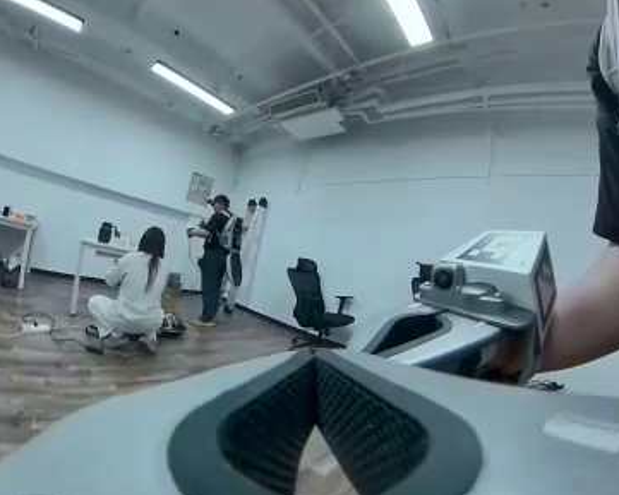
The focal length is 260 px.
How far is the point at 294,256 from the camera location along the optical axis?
3.774 m

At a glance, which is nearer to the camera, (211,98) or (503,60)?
(503,60)

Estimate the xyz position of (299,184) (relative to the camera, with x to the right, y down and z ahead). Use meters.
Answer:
(-0.160, -0.992, 3.944)

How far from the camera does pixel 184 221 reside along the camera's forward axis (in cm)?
441.2

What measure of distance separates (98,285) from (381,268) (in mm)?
4018

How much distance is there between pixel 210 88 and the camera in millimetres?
3296

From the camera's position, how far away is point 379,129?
3.207 meters

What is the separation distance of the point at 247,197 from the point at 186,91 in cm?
214.6

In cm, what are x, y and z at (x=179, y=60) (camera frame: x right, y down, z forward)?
(-176.0, -248.3, 273.5)

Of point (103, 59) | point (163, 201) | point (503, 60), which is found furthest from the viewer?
point (163, 201)

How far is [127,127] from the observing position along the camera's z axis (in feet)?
10.848

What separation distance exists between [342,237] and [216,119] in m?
3.055

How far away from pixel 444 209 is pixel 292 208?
221.5 centimetres

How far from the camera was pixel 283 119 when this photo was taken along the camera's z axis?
10.873 ft

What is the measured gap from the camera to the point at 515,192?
2.126 m

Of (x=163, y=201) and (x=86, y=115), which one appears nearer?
(x=86, y=115)

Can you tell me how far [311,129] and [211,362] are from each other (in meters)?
3.118

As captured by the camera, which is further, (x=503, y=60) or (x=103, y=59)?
(x=103, y=59)

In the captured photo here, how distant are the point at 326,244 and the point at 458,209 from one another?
168.6 centimetres

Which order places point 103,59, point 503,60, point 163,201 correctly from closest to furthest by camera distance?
point 503,60, point 103,59, point 163,201

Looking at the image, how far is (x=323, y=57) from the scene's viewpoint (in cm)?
253.0

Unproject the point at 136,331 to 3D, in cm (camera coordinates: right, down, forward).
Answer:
(-135.1, 68.0, 177.5)

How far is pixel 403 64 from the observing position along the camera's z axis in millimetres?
2452
